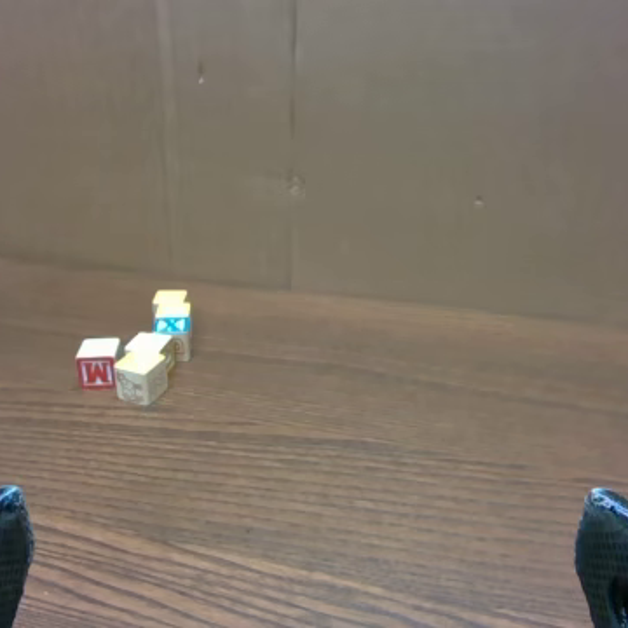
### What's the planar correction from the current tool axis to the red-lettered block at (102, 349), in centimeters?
left by 16.3 cm, down by 14.8 cm

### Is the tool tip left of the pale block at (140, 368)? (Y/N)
N

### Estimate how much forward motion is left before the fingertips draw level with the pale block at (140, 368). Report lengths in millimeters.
about 303 mm

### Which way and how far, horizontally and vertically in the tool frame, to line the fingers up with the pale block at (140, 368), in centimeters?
left by 12.4 cm, down by 14.9 cm

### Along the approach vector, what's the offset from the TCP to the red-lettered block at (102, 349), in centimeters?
about 33.3 cm

